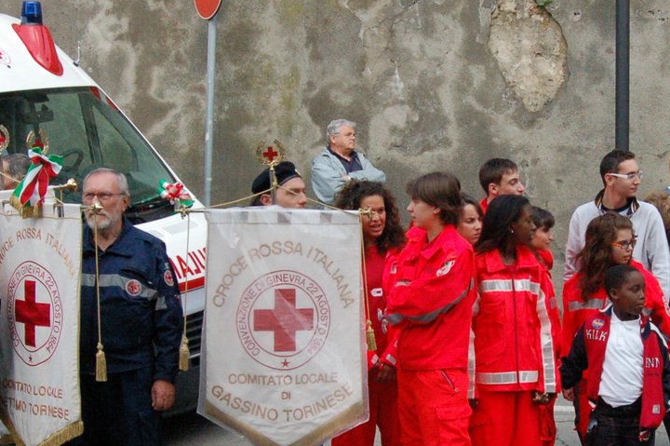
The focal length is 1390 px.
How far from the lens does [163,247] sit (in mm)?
6908

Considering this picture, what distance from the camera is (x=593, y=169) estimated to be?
13581 mm

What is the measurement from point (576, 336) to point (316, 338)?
4.67 ft

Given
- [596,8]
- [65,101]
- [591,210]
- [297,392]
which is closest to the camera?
[297,392]

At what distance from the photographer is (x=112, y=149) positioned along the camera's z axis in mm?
10373

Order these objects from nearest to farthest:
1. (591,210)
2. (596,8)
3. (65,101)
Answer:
1. (591,210)
2. (65,101)
3. (596,8)

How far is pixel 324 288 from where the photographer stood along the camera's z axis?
266 inches

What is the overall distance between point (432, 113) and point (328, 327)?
7.27m

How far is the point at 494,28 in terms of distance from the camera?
44.8 feet

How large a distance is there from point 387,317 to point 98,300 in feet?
4.69

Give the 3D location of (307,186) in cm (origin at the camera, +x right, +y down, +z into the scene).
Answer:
(-26, -35, 1372)

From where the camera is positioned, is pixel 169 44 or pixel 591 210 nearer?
pixel 591 210

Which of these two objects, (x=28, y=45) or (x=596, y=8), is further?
(x=596, y=8)

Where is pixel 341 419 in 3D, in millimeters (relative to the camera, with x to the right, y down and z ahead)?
(28, 952, 6730)

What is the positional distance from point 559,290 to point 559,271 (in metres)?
0.22

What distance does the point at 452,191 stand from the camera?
6.91 m

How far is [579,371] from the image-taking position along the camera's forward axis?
719 cm

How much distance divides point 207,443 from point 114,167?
210 centimetres

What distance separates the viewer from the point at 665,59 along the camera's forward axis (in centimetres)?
1348

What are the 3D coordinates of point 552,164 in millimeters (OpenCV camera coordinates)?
(2146, -585, 13660)

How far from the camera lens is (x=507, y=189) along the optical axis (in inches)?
309

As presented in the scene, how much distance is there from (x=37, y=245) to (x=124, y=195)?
47 cm

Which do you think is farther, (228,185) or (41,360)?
(228,185)
